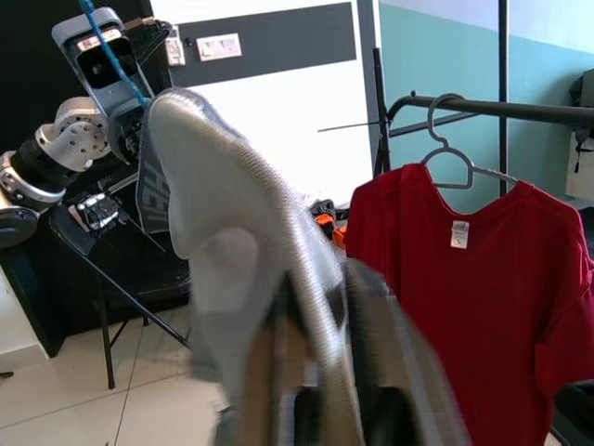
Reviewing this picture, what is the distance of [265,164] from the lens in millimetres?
87

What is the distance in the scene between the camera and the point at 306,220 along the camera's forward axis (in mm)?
87

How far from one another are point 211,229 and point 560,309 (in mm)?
502

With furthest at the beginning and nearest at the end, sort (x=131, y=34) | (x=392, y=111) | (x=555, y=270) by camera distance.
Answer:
(x=392, y=111)
(x=555, y=270)
(x=131, y=34)

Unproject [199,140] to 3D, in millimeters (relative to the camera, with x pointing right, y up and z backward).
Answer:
(-28, 21, -106)

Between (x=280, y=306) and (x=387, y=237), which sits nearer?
(x=280, y=306)

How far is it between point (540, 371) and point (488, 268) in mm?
147

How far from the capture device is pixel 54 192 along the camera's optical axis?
417 millimetres

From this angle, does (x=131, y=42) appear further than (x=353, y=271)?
Yes

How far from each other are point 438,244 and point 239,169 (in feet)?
1.641

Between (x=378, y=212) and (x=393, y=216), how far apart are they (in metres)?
0.023

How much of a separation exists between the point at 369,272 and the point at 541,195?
46.2cm

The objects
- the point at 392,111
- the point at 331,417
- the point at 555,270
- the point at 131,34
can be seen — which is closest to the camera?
the point at 331,417

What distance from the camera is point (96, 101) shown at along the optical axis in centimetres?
32.4

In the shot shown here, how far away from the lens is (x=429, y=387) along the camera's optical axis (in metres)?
0.066

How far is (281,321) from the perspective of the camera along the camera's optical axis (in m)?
0.075

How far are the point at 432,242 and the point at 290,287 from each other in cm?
50.8

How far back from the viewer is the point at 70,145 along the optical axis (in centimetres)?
37.6

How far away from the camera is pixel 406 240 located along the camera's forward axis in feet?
1.855

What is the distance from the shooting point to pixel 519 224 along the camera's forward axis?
478 mm

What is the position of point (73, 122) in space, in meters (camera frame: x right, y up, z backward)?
(-0.219, 0.092, -0.367)

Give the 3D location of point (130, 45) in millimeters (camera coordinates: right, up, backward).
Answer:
(-139, 141, -311)

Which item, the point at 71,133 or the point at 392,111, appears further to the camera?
the point at 392,111
